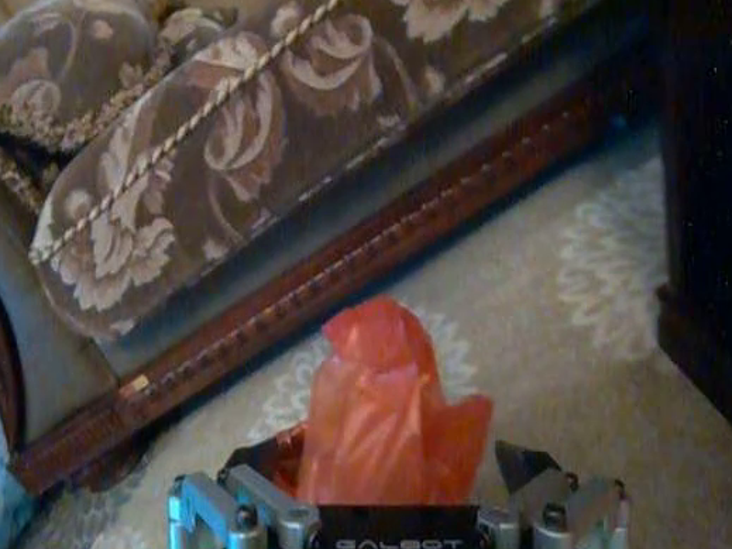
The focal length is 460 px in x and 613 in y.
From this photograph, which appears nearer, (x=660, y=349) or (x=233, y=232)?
(x=660, y=349)

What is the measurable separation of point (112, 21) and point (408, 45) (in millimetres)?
554

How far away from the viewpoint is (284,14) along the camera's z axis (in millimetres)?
685

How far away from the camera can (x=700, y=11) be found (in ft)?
1.35

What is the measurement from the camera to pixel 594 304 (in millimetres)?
719

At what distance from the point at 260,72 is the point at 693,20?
1.706ft

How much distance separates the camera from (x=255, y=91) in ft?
2.24

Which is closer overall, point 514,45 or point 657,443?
point 657,443

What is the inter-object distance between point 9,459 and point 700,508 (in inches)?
45.38

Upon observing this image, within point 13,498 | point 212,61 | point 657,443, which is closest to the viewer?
point 657,443

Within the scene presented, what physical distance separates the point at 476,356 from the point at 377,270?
22.6cm

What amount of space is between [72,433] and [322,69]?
2.382ft

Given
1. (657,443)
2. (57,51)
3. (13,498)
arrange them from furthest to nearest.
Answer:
(13,498) > (57,51) > (657,443)

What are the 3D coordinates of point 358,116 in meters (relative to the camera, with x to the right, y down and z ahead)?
(-0.011, -0.178, 0.701)

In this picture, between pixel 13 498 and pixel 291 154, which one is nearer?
pixel 291 154

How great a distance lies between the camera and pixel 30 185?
79.1 centimetres

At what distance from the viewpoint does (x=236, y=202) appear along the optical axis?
71.5 cm

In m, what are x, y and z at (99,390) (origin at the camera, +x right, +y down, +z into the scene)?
(-0.519, 0.169, 0.875)

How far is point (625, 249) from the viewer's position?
2.500ft

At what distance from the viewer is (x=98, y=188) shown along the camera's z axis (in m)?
0.70

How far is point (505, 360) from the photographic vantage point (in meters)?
0.73

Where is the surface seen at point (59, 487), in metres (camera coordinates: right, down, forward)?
(-0.733, 0.382, 1.064)

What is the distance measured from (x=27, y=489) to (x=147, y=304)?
476 mm
